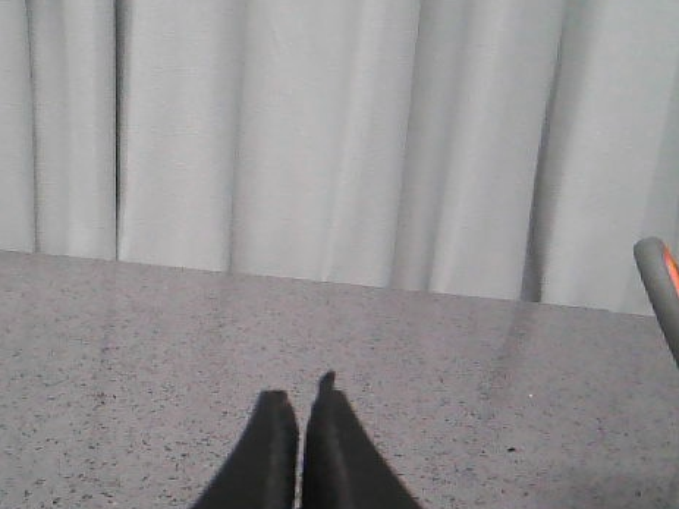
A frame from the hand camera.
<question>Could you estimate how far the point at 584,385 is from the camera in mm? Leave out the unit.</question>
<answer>572</answer>
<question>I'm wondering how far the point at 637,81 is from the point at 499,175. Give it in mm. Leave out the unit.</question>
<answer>145</answer>
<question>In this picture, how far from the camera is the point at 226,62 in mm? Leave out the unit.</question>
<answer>633</answer>
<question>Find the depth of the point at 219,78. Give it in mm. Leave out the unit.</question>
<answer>632</answer>
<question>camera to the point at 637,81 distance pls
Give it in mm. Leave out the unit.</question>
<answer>672</answer>
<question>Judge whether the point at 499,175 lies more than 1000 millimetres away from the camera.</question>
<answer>nope</answer>
